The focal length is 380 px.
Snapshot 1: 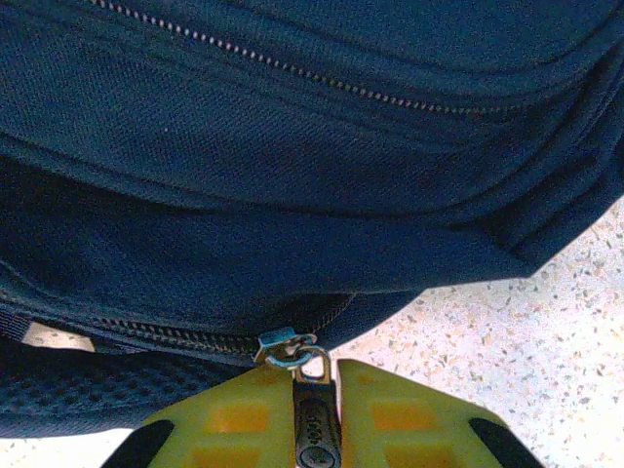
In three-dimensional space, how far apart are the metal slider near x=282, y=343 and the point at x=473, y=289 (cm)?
Close to 9.6 cm.
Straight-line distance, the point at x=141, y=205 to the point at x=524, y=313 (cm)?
About 14.6 cm, straight-line.
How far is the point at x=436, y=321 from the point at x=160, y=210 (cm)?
My estimate is 11.2 cm.
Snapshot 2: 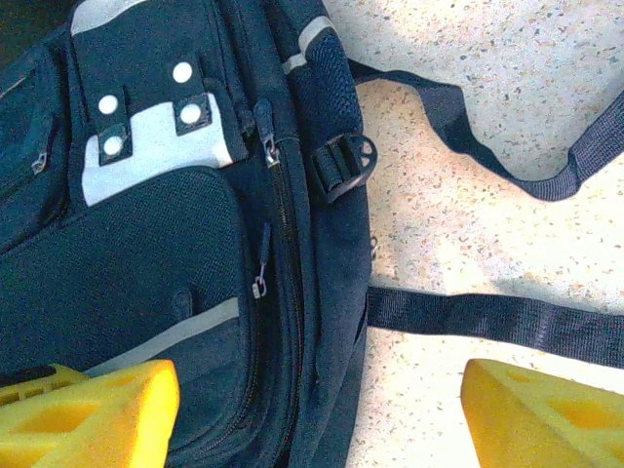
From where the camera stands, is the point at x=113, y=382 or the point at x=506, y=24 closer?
It looks like the point at x=113, y=382 is nearer.
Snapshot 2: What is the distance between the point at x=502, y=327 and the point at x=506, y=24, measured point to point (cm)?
They're about 18.1 cm apart.
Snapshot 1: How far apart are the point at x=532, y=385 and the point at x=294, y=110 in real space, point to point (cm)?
Best guess: 14.6 cm.
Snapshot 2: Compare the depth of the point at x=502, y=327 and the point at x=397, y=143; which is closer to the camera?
I'd say the point at x=502, y=327.
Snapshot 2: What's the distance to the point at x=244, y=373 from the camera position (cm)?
That's 17.2 cm.
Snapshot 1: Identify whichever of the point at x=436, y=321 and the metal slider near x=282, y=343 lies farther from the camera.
The point at x=436, y=321 is further.
